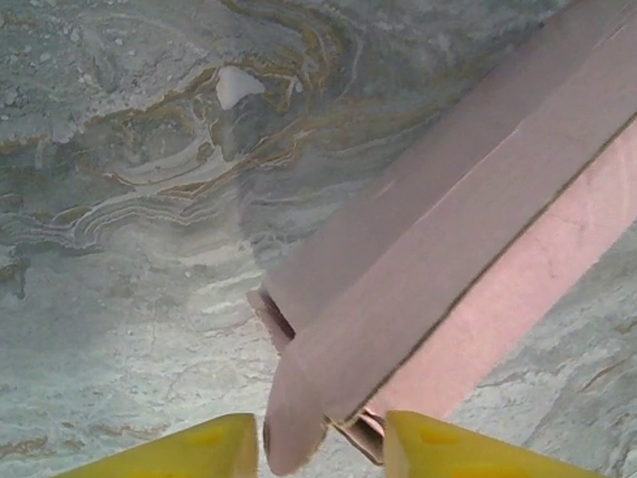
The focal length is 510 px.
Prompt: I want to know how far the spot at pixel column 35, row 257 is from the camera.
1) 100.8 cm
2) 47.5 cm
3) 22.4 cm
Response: 3) 22.4 cm

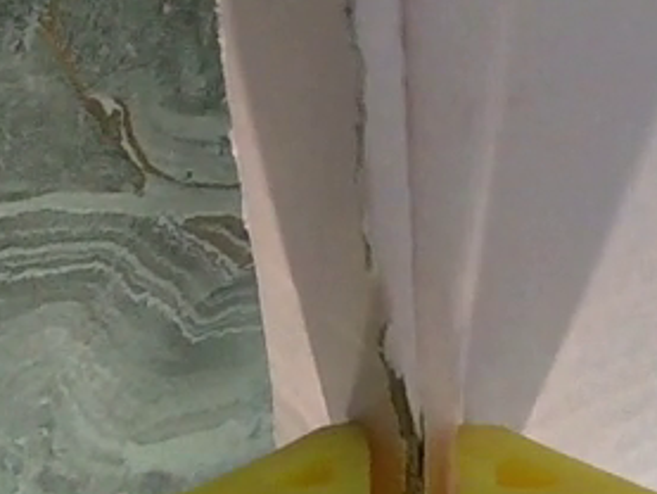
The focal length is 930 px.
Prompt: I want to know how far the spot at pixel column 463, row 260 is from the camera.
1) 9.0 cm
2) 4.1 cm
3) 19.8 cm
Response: 1) 9.0 cm

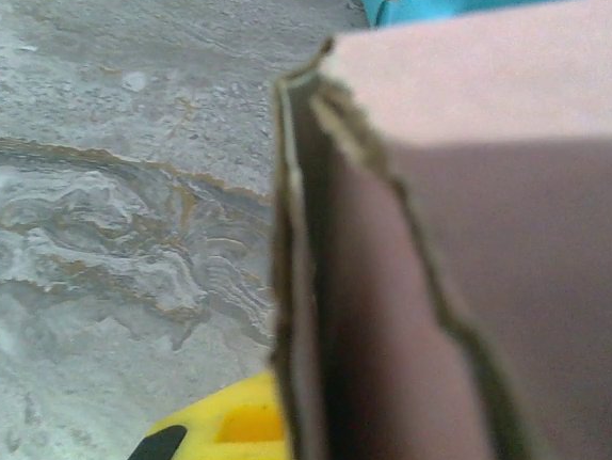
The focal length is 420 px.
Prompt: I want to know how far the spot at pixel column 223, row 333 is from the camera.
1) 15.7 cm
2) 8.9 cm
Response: 1) 15.7 cm

